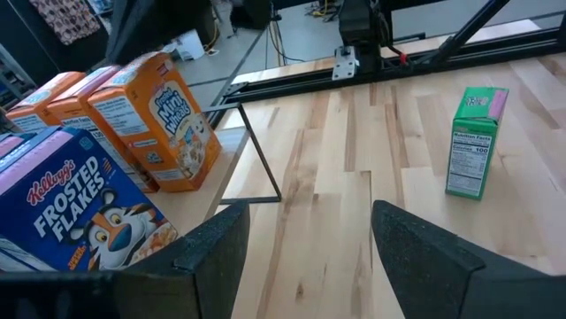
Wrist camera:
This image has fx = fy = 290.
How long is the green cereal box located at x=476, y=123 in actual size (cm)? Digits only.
13.5
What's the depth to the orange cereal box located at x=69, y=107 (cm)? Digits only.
25.2
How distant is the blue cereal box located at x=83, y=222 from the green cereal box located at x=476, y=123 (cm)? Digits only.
35.7
